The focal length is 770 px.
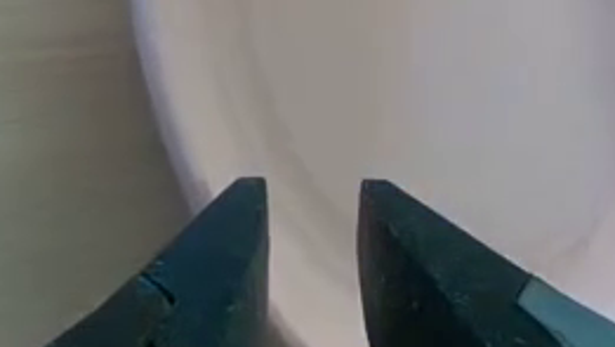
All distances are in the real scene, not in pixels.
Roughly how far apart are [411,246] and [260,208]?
20 mm

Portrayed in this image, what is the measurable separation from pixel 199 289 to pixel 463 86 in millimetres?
130

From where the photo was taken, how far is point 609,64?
22.5cm

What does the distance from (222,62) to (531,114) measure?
9.5 centimetres

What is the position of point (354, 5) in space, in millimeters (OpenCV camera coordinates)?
(10, -38, 169)

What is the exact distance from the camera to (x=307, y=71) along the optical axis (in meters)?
0.159

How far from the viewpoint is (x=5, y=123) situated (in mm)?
117

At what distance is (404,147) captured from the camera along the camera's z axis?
175mm

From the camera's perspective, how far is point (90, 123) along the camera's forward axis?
126 mm

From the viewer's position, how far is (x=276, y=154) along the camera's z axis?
0.497 feet

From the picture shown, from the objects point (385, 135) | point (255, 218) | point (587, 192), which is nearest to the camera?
point (255, 218)

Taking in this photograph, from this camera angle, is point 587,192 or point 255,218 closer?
point 255,218

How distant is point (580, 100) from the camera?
217 mm

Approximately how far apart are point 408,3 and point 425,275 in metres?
0.113

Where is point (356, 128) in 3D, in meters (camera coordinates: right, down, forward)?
(0.010, -0.010, 0.166)

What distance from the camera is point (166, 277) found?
7.5cm

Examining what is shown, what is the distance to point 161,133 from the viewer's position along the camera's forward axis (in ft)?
0.439

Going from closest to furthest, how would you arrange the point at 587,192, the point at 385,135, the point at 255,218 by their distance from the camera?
1. the point at 255,218
2. the point at 385,135
3. the point at 587,192

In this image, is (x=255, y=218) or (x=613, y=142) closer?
(x=255, y=218)

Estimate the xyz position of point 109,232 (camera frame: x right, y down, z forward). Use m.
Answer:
(-0.033, 0.010, 0.128)

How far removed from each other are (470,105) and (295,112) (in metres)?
0.054
